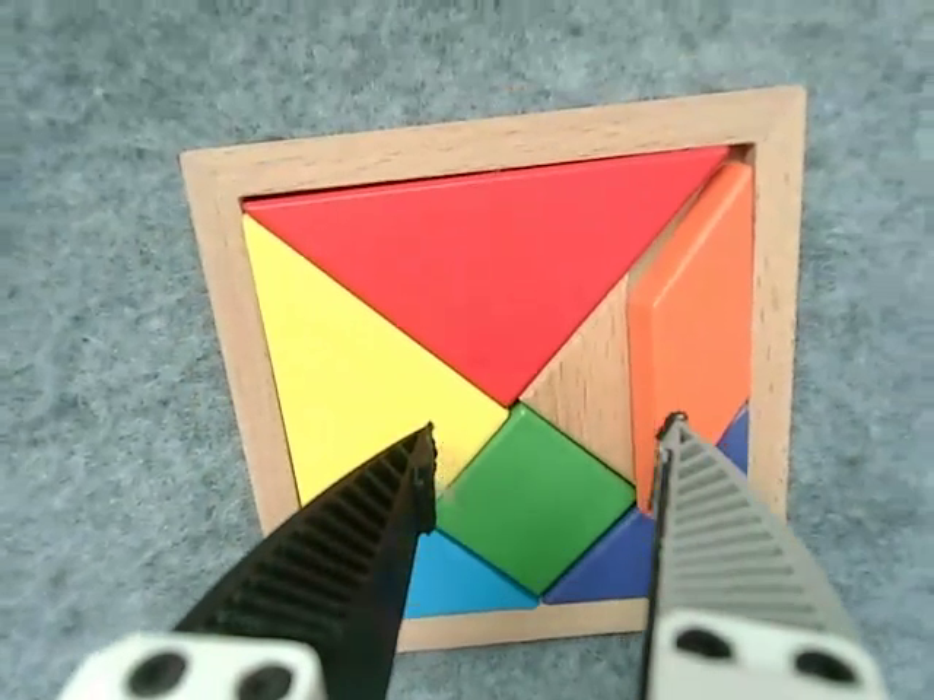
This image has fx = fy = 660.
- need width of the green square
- A grasp on the green square requires a jaw opening of about 3.5 centimetres.
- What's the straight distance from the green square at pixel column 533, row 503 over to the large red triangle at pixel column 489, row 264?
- Measured in 3D, the distance from the green square to the large red triangle at pixel column 489, row 264 is 5.5 centimetres.
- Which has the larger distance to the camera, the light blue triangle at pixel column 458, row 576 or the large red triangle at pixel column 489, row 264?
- Comparing how far the light blue triangle at pixel column 458, row 576 and the large red triangle at pixel column 489, row 264 are from the camera, the farther is the light blue triangle.
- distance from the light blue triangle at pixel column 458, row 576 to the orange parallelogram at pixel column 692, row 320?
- Taking depth into account, the light blue triangle at pixel column 458, row 576 and the orange parallelogram are 7.9 centimetres apart.
